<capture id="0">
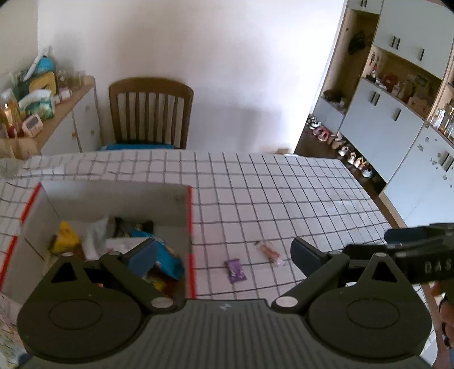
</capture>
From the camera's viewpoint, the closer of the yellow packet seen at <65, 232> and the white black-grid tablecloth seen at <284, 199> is the yellow packet.
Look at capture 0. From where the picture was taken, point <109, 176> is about 42 centimetres away.
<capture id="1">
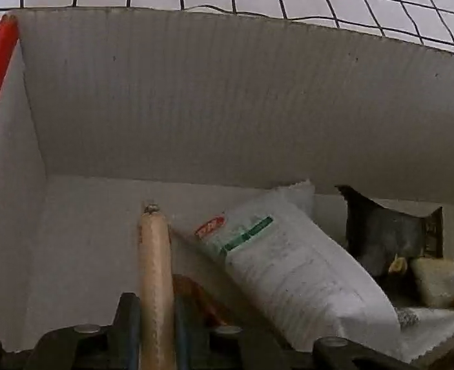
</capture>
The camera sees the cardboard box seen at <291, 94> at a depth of 19 centimetres.
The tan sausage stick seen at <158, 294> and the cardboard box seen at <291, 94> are 10 centimetres apart.
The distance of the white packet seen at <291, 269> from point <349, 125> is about 7 centimetres.
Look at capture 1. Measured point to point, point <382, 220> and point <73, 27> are 15 centimetres apart.
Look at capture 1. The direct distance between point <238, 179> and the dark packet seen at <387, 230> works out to 8 centimetres.
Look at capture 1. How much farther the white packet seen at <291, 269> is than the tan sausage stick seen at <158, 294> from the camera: 3 centimetres.
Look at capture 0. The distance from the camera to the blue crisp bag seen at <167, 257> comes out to 25 centimetres.
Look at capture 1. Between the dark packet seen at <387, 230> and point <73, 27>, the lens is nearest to point <73, 27>.
